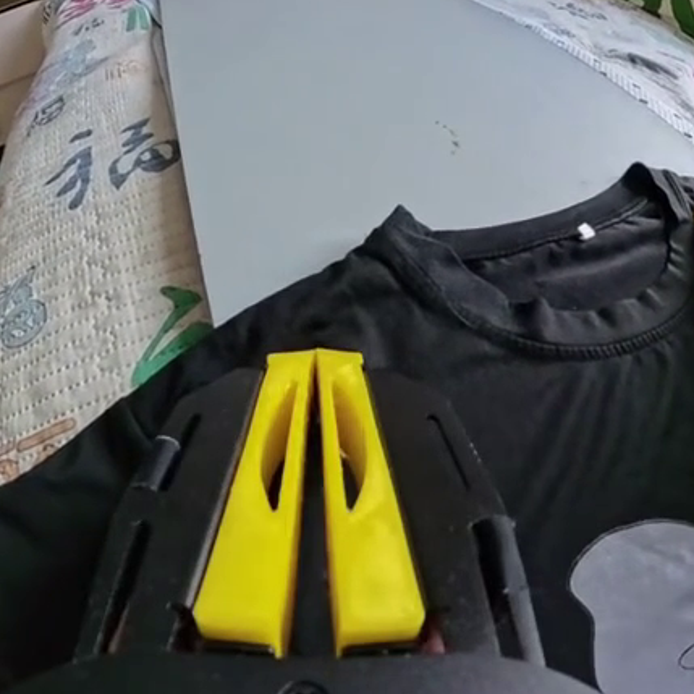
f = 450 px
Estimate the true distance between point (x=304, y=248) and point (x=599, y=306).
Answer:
around 18cm
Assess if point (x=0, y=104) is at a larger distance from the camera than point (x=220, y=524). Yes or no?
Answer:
yes
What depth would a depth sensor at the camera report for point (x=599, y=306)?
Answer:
around 25cm
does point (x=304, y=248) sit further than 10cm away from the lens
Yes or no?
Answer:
yes
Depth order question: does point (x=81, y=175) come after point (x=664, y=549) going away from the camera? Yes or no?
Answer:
yes
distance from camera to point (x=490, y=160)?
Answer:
around 33cm
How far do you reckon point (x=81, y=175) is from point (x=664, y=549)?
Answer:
around 48cm
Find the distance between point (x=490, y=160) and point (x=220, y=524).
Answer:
around 34cm
